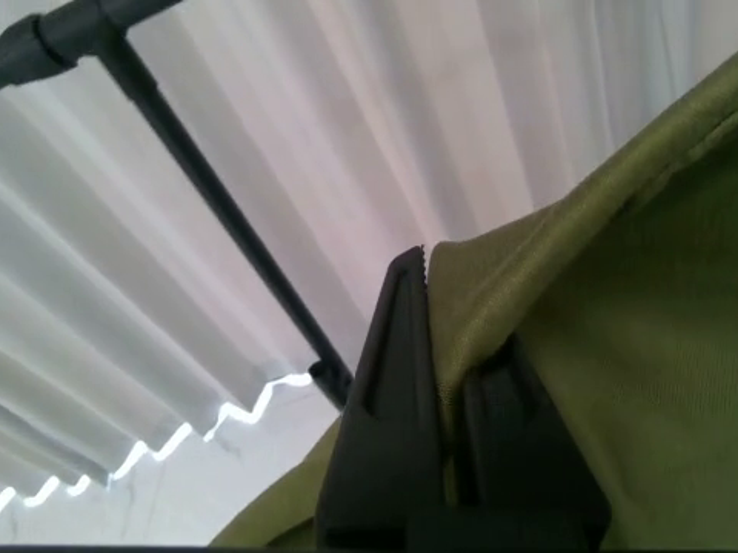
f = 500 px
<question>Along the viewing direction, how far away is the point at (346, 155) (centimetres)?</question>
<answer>Approximately 115.6 centimetres.</answer>
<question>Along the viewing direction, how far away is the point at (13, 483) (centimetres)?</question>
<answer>Approximately 164.6 centimetres.</answer>
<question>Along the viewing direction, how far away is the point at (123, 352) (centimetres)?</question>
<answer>Approximately 138.2 centimetres.</answer>
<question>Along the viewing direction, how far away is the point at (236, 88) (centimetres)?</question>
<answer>Approximately 104.1 centimetres.</answer>
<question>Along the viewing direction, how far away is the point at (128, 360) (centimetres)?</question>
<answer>Approximately 139.8 centimetres.</answer>
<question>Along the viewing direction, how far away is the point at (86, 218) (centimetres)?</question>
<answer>Approximately 117.1 centimetres.</answer>
